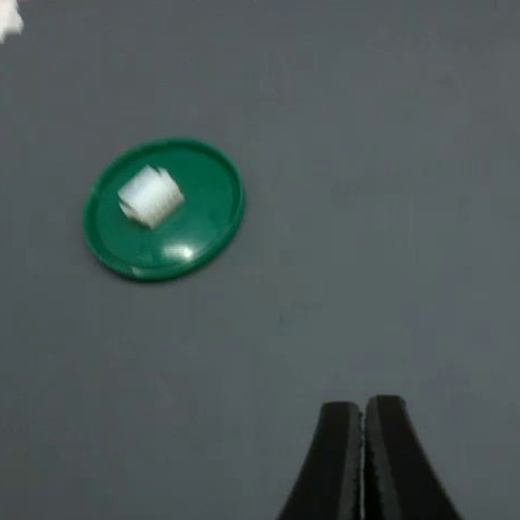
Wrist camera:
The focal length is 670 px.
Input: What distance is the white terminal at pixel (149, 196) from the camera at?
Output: 358 millimetres.
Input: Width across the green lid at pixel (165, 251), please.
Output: 87 millimetres.
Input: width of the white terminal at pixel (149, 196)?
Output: 31 millimetres.
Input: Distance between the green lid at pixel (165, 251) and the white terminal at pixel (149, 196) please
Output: 30 millimetres.
